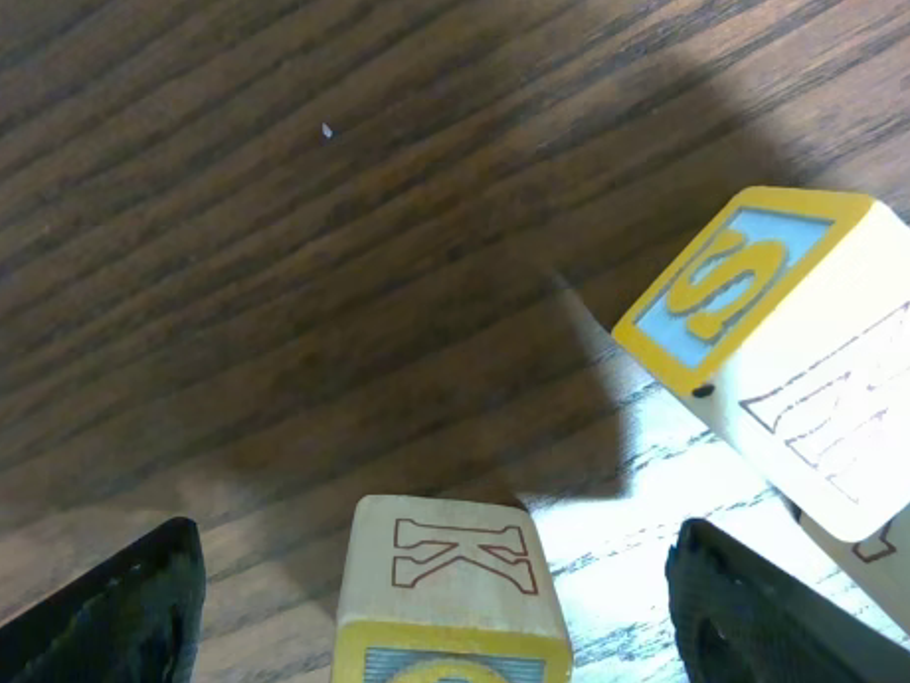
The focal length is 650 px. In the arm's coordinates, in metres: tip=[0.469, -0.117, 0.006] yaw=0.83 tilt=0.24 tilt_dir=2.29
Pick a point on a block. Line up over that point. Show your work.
Block: at (450, 612)
Spot straight below the gripper: (423, 556)
Gap right in the image: about 0.004 m
Gap up in the image: about 0.002 m
Image right, in the arm's axes = (cos(yaw), sin(yaw)) = (cos(0.83), sin(0.83)) = (0.675, 0.738)
Image up, in the arm's axes = (-sin(yaw), cos(yaw)) = (-0.738, 0.675)
Move = gap right * image right + gap up * image up = 0.004 * (0.675, 0.738) + 0.002 * (-0.738, 0.675) = (0.001, 0.004) m
Goal = tip + move = (0.469, -0.117) + (0.001, 0.004) = (0.470, -0.113) m
Distance to move = sqrt(0.001^2 + 0.004^2) = 0.004 m
Lined up before the move (within 0.02 m)? 0.004 < 0.02, so yes
